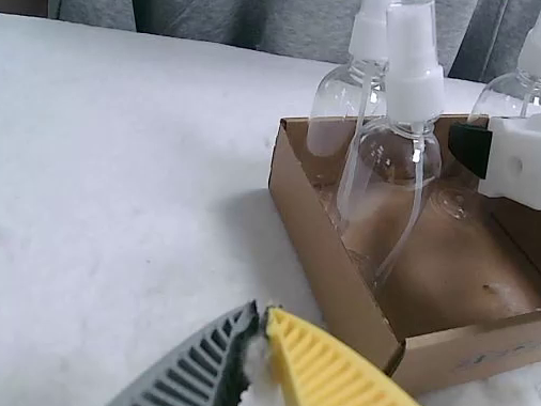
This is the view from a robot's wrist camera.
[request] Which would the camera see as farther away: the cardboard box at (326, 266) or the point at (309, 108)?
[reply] the point at (309, 108)
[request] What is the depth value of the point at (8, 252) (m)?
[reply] 0.251 meters
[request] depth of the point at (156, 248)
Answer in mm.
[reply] 268 millimeters
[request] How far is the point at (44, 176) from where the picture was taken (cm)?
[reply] 29.5 centimeters
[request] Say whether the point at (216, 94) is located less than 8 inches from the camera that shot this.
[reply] no
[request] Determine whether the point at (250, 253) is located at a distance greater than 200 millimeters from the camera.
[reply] yes
